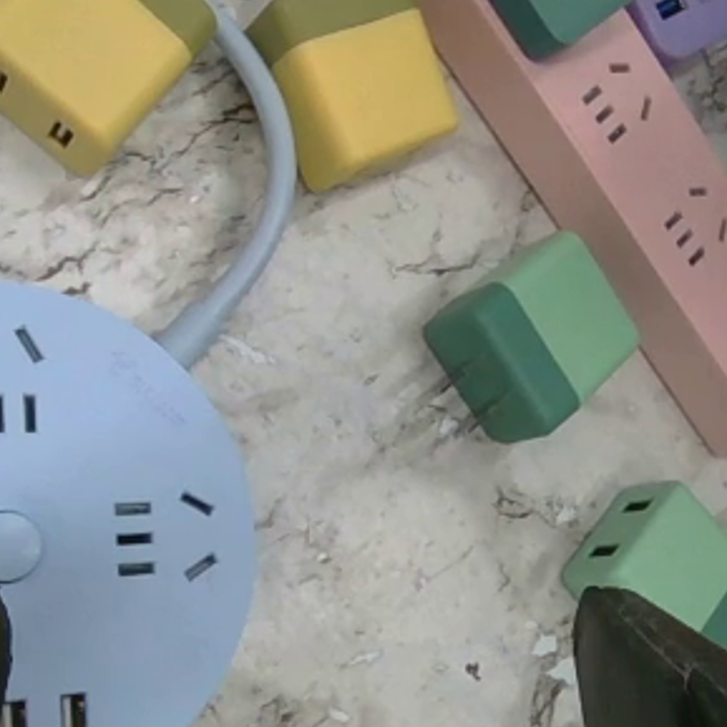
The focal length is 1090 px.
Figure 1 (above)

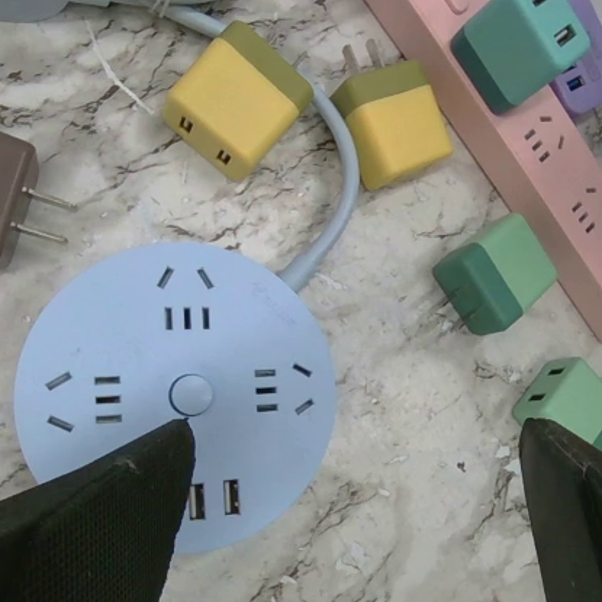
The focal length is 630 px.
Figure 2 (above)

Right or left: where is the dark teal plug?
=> right
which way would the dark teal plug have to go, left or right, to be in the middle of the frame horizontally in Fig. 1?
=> left
